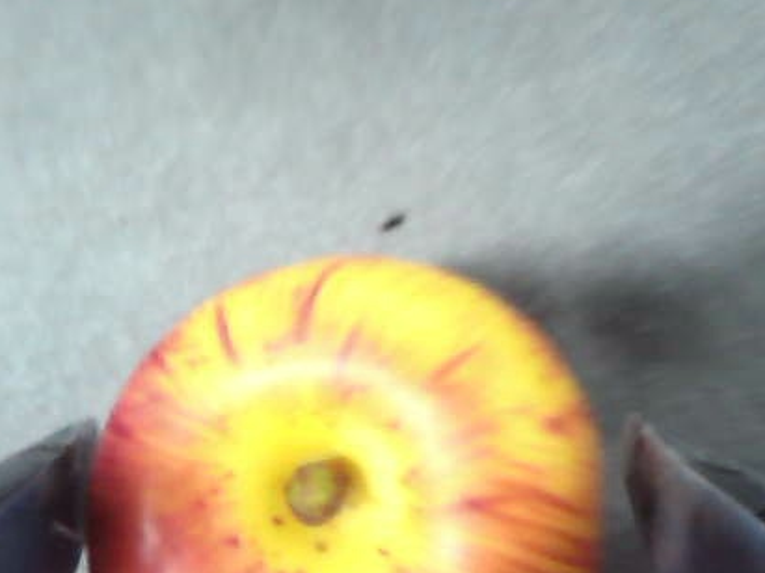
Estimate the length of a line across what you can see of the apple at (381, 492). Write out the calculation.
True size ≈ 6.2 cm
Endpoints: (90, 492), (598, 492)
Size in pixels = 598 - 90 = 508 px
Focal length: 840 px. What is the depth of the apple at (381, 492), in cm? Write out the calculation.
Distance from the camera = focal length · true size / size in pixels = 840 · 6.2 / 508 = 10.3 cm
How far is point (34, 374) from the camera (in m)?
0.166
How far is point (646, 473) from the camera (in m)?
0.124
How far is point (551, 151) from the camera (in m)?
0.165
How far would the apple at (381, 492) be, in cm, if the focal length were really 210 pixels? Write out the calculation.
Distance from the camera = focal length · true size / size in pixels = 210 · 6.2 / 508 = 2.6 cm
